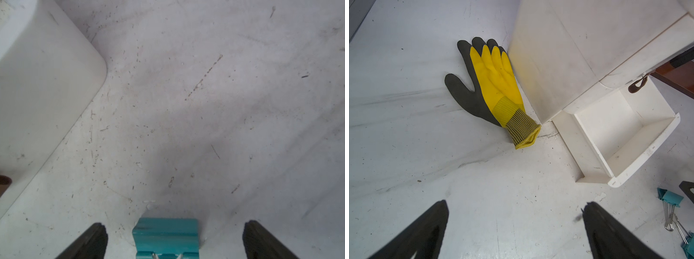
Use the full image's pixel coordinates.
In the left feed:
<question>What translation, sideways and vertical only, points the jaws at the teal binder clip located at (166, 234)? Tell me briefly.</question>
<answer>I'd say 6 millimetres to the left and 28 millimetres down.</answer>
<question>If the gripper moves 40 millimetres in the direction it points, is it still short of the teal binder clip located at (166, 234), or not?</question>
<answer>no</answer>
